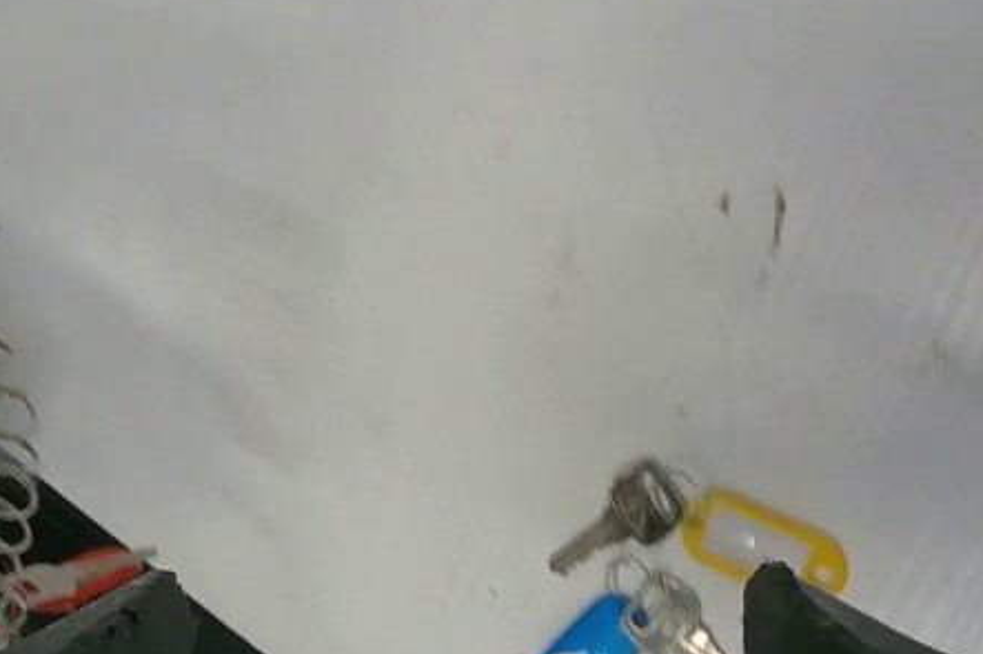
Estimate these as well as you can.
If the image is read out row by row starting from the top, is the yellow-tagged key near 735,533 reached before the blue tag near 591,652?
Yes

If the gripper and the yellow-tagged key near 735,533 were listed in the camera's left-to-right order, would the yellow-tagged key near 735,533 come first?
No

